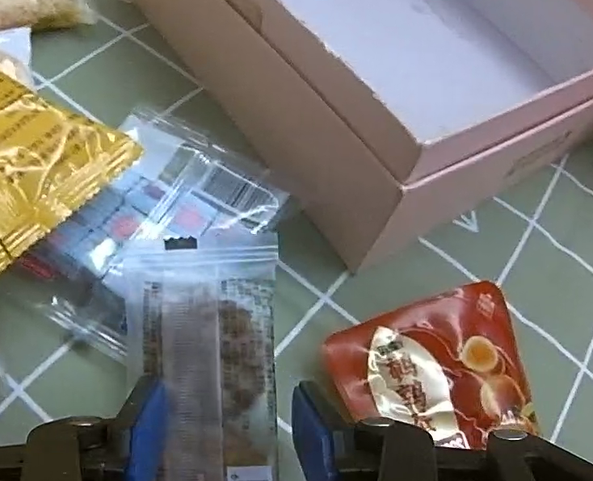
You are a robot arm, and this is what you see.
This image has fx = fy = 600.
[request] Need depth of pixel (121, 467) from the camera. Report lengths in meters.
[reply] 0.091 m
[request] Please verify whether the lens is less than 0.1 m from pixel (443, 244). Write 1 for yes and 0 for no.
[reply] 0
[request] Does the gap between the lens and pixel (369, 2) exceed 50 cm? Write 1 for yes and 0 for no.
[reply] 0
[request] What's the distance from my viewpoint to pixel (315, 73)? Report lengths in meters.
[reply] 0.190 m
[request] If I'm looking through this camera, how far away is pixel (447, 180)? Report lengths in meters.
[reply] 0.195 m
